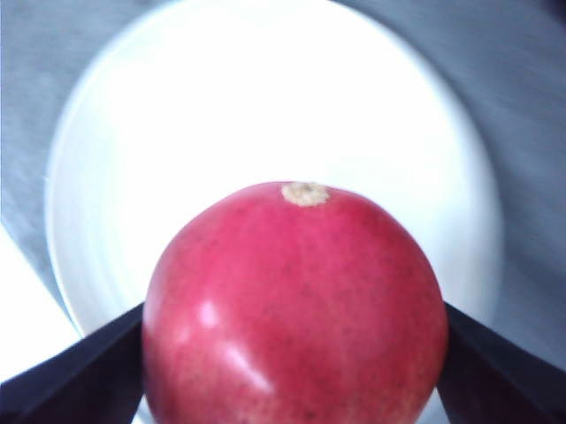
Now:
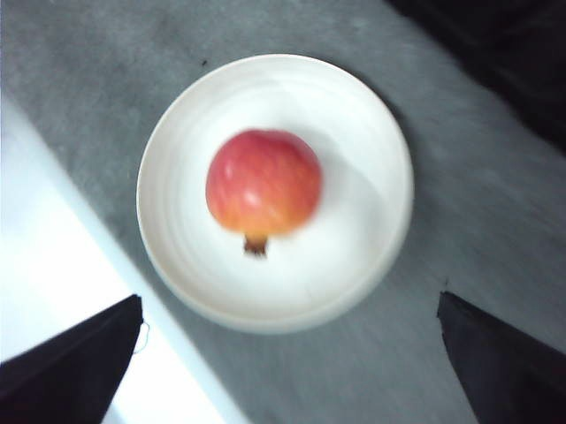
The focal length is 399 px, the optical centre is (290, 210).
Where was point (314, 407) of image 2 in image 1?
out of view
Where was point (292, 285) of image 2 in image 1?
hidden
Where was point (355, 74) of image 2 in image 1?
[389, 29]
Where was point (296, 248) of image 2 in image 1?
hidden
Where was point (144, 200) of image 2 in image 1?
[60, 227]
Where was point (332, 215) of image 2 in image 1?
hidden
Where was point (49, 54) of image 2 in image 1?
out of view
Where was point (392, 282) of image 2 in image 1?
hidden
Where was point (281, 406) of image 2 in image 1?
out of view
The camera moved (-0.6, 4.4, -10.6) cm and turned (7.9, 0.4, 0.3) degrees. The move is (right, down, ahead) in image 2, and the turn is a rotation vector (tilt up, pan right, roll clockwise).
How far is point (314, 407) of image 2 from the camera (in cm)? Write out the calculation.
Same point in image 1: out of view, so can't triangulate
Depth by eye: about 28.9 cm
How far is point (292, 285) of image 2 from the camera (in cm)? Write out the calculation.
Same point in image 1: hidden, so can't triangulate
Depth by eye: about 29.3 cm
